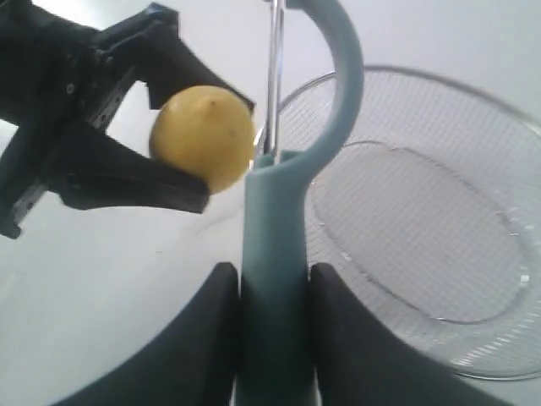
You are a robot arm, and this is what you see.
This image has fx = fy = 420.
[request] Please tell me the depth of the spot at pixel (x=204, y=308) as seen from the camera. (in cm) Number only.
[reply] 9.2
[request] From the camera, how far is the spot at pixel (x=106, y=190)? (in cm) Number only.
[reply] 20.0
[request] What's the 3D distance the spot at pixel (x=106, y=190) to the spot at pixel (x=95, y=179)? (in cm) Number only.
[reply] 0.9
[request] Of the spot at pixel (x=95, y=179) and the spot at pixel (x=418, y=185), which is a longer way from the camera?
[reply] spot at pixel (x=418, y=185)
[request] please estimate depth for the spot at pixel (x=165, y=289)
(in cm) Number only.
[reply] 41.1
